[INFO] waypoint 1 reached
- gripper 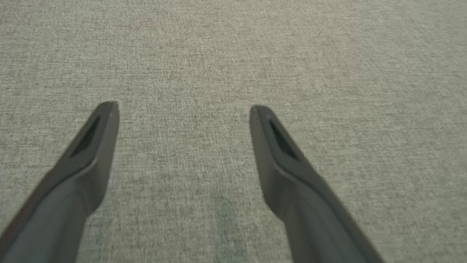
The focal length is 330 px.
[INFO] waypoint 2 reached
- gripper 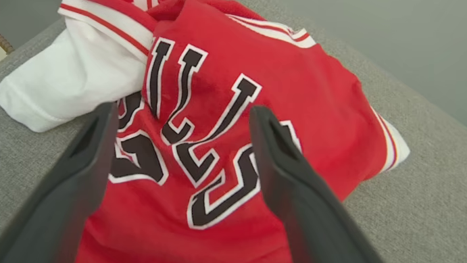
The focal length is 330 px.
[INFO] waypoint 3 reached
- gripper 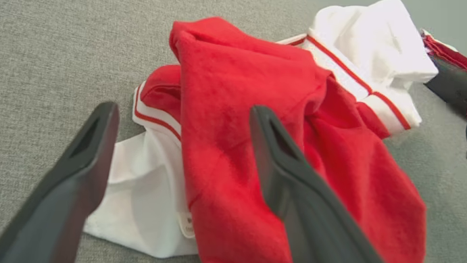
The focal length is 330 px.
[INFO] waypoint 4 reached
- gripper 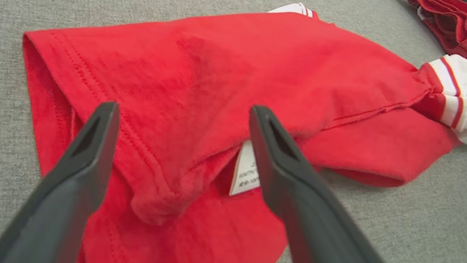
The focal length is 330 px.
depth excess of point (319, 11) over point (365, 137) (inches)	4.7
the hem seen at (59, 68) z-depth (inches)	5.8
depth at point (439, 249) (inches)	10.4
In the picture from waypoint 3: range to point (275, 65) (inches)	5.8
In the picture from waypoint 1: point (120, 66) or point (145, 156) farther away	point (120, 66)
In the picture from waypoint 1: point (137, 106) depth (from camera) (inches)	5.8
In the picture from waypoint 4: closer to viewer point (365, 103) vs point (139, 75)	point (139, 75)
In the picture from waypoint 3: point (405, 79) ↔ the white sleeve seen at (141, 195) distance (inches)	7.1
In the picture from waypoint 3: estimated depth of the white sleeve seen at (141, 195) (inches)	7.0
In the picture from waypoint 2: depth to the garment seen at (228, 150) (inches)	6.4
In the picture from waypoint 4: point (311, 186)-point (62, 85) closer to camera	point (311, 186)
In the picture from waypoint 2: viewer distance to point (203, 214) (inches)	6.2
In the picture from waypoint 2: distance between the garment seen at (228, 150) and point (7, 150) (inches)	5.2
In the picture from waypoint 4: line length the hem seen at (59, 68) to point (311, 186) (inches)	5.1
